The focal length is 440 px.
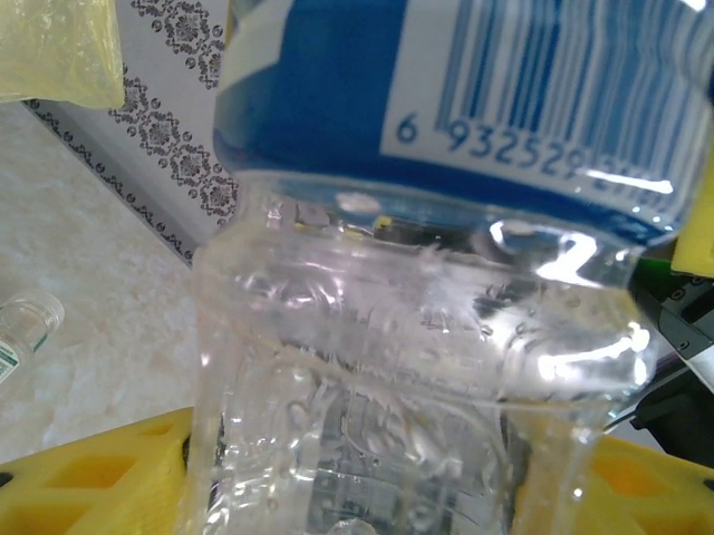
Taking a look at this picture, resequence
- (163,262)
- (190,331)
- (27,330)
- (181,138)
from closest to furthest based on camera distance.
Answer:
1. (27,330)
2. (190,331)
3. (163,262)
4. (181,138)

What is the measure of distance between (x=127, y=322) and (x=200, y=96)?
323 millimetres

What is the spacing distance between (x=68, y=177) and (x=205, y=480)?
0.57m

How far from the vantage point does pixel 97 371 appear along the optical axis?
395 mm

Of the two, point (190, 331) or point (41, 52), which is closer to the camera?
point (41, 52)

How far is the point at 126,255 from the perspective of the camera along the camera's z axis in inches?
20.47

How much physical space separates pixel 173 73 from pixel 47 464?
0.63 metres

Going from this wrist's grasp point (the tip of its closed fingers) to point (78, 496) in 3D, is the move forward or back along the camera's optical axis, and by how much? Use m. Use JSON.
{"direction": "back", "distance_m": 0.036}

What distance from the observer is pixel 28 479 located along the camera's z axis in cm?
6.2

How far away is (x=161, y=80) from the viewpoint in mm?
590

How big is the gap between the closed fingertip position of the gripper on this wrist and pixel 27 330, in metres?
0.39

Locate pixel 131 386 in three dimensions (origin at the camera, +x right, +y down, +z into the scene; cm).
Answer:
(-20.7, 10.9, 41.2)

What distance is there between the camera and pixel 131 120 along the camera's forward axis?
613 mm

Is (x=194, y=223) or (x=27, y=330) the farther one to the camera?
(x=194, y=223)

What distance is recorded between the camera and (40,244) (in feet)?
1.42

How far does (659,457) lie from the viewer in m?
0.07

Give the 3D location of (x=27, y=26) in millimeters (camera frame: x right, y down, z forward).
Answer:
(-134, -102, 181)

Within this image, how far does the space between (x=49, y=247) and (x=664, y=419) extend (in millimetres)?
605

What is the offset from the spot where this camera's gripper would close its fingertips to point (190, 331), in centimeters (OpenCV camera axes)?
(-19.1, 3.8, 43.0)

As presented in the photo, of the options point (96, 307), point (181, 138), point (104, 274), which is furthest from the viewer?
point (181, 138)

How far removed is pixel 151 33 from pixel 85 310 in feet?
1.24

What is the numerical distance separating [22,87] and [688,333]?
0.34 meters

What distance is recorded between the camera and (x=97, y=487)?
2.58 inches

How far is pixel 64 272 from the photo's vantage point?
0.43 meters

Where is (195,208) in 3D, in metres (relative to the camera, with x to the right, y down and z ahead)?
(-0.229, -0.093, 0.651)

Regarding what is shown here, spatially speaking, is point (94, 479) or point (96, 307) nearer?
point (94, 479)

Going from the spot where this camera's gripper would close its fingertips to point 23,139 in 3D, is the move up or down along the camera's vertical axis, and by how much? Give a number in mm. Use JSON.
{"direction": "up", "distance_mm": 188}
